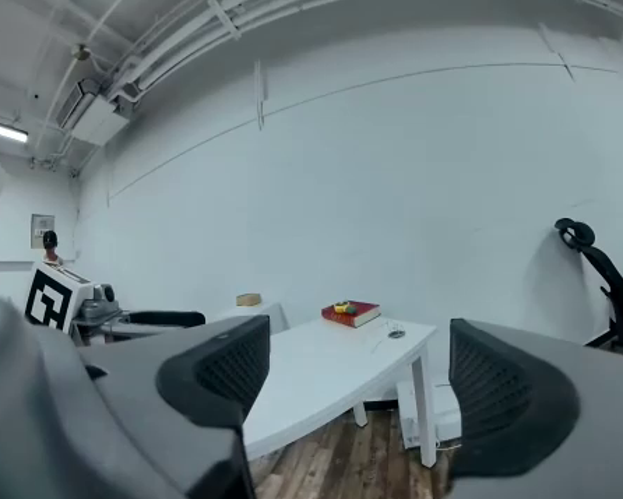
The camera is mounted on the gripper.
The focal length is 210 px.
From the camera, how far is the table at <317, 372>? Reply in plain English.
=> It's 640 mm away.
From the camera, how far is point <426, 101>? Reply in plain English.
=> It's 1004 mm away.
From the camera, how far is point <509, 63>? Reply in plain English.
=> It's 723 mm away.
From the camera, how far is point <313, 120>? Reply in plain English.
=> It's 1293 mm away.
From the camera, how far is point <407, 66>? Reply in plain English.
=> It's 1024 mm away.
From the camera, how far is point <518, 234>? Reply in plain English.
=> It's 862 mm away.
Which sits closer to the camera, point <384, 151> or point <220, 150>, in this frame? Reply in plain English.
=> Point <384, 151> is in front.
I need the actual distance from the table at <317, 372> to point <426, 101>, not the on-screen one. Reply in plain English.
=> Roughly 1541 mm in a straight line.
